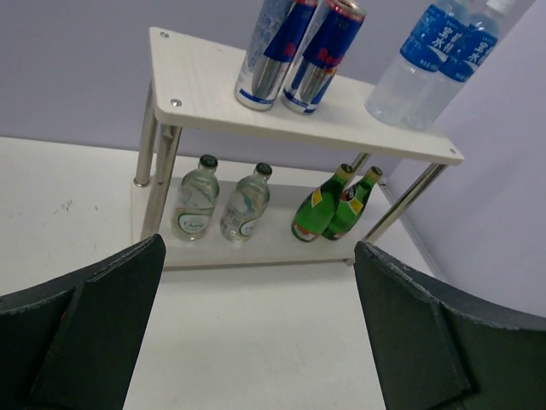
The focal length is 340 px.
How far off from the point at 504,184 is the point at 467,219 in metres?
0.127

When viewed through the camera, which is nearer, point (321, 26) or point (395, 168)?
point (321, 26)

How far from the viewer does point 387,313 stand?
0.356 feet

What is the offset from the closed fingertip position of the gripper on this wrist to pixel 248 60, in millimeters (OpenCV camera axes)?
(-20, -183, 225)

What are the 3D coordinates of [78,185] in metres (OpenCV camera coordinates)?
(-0.378, -0.042, 0.647)

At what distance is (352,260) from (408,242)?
25.9cm

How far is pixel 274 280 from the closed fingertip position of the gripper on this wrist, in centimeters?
54.5

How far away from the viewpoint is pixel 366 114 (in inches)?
20.73

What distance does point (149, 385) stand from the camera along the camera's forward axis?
0.475m

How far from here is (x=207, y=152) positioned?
833 millimetres

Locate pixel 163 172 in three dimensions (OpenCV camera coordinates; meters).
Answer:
(-0.133, -0.042, 0.410)

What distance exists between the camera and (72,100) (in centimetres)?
64.8

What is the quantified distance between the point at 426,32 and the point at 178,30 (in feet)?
1.375

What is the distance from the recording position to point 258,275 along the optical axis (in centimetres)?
67.1

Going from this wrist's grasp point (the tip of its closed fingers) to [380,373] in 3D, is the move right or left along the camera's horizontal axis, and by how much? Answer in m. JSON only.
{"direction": "right", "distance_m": 0.044}

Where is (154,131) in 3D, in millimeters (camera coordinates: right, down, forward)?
(-193, -124, 550)

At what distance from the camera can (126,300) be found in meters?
0.113

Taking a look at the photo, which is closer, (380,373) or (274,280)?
(380,373)

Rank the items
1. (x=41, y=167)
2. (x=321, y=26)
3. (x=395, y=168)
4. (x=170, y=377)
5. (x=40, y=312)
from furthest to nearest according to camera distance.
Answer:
1. (x=395, y=168)
2. (x=41, y=167)
3. (x=170, y=377)
4. (x=321, y=26)
5. (x=40, y=312)

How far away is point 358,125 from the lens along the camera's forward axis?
489 mm

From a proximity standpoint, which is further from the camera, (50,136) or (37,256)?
(50,136)

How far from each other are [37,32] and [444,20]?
2.050ft

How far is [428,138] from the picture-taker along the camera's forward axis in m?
0.559

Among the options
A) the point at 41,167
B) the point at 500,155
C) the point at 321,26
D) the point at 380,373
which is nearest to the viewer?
the point at 380,373

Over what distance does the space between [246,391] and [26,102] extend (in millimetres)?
655

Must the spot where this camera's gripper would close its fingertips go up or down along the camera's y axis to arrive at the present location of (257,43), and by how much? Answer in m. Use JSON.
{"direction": "up", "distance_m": 0.194}

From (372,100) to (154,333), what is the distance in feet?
1.652
